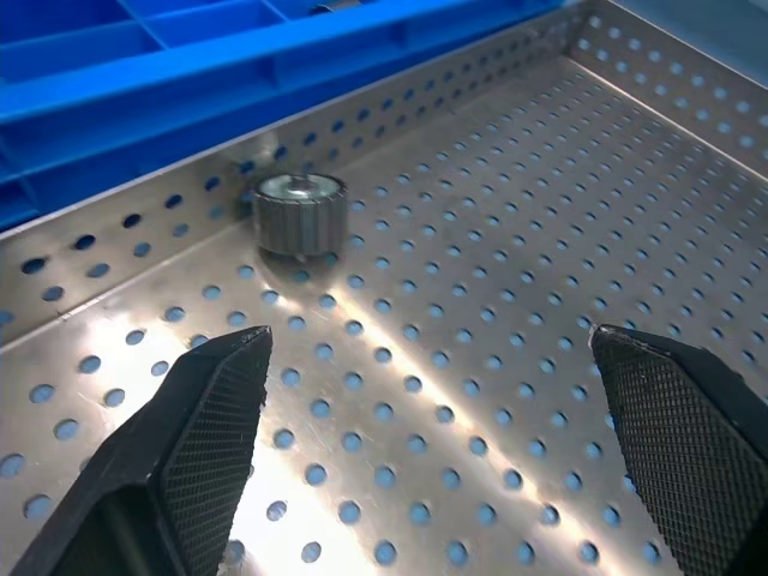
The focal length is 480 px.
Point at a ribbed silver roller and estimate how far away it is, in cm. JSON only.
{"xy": [300, 210], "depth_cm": 18.0}
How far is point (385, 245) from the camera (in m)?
0.220
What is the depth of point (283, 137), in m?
0.192
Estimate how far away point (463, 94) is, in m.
0.286
